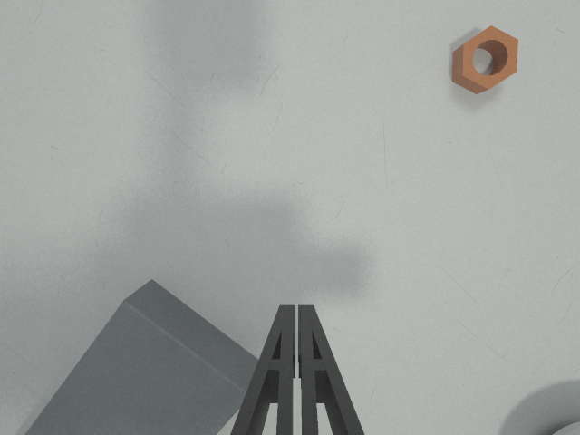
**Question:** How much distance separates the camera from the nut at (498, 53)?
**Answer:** 13.1 cm

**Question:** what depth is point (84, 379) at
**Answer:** 14.2 cm

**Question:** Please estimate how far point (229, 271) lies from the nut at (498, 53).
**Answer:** 14.0 cm

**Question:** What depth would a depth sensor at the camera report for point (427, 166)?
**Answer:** 14.4 cm

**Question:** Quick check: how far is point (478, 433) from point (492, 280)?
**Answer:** 7.6 cm

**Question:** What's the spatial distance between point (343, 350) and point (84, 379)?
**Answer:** 11.2 cm

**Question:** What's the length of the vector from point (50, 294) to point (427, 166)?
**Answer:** 18.4 cm

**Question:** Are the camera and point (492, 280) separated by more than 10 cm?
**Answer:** yes

